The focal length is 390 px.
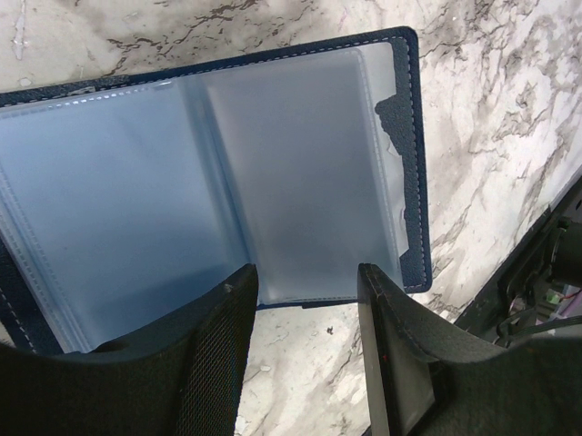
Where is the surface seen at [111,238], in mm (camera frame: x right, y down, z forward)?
(-57, 7, 131)

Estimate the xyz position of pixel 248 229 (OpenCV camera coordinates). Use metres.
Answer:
(-0.016, 0.005, 0.158)

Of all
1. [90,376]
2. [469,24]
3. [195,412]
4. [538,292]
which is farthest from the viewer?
[538,292]

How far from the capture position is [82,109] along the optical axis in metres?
0.123

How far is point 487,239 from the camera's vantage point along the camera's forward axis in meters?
0.303

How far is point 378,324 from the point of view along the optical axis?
0.095m

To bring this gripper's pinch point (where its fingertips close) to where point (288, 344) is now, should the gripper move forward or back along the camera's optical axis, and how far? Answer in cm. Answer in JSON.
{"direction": "forward", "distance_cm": 5.1}

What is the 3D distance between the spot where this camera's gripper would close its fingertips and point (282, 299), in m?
0.027

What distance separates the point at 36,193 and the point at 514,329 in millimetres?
380

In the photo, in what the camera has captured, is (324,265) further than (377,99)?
Yes

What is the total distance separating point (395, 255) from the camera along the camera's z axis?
15.8cm

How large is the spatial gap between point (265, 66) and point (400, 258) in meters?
0.090

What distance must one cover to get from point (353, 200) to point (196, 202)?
2.26 inches

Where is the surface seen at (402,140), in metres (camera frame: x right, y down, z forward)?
(0.041, -0.029, 0.144)

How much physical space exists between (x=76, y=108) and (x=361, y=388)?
0.213 meters

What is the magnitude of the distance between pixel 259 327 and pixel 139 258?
0.072 meters

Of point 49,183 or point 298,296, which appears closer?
point 49,183

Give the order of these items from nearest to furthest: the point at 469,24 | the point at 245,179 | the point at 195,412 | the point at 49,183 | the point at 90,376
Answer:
1. the point at 90,376
2. the point at 195,412
3. the point at 49,183
4. the point at 245,179
5. the point at 469,24

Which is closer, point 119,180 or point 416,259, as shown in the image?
point 119,180

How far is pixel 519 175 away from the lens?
1.033 feet

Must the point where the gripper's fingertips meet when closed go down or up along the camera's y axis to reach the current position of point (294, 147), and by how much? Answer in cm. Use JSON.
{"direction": "up", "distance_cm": 4.6}

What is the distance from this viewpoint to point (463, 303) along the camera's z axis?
0.298 meters

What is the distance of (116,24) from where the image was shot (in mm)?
130

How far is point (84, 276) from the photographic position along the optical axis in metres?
0.130

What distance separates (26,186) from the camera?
0.391 ft

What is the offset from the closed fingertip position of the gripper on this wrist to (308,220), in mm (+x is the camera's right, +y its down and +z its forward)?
(1, -20, 4)

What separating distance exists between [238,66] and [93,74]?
4.6 cm
